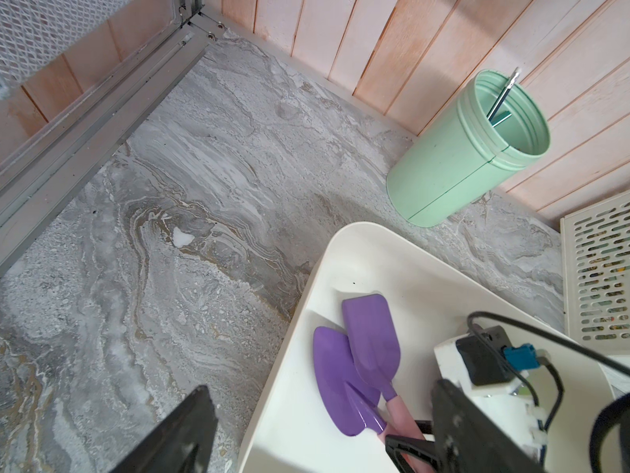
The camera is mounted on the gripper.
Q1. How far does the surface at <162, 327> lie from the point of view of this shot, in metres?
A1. approx. 0.242 metres

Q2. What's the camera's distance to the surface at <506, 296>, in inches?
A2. approx. 14.6 inches

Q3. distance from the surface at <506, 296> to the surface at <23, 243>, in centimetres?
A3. approx. 55.2 centimetres

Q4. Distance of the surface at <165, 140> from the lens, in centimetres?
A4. approx. 31.1 centimetres

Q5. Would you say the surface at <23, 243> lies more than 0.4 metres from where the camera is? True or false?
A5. false

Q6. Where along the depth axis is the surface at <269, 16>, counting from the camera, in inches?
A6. approx. 16.2 inches

